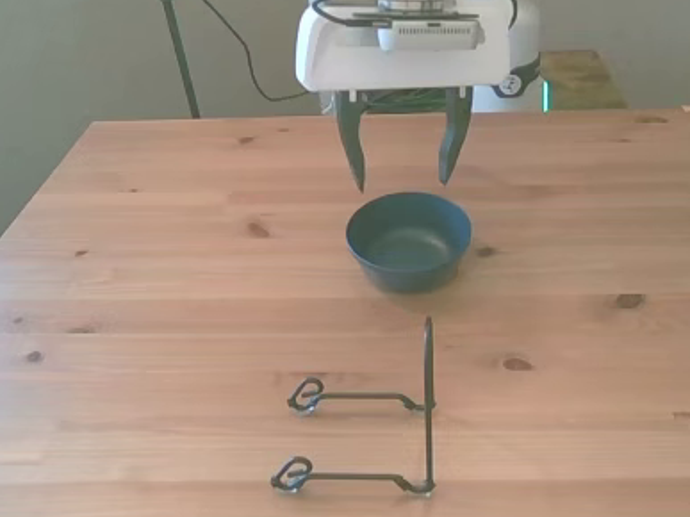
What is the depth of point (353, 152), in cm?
64.1
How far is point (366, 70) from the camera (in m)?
0.615
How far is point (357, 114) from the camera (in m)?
0.632
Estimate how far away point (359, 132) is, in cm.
63.7
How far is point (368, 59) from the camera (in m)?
0.612
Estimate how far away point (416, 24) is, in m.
0.617
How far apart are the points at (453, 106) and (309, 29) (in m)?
0.158
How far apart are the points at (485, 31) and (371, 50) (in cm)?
11.0
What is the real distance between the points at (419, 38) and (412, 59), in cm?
2.0
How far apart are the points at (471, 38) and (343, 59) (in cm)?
12.2
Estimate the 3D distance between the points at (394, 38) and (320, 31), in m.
0.070
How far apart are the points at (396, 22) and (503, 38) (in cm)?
10.9
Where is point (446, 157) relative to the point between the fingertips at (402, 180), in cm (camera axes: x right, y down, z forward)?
4.3, -2.2, -0.4
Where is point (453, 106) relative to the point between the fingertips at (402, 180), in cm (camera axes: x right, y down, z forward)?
4.9, -7.1, -1.8
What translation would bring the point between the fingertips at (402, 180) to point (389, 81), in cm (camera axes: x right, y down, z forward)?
-1.1, -9.0, -5.3
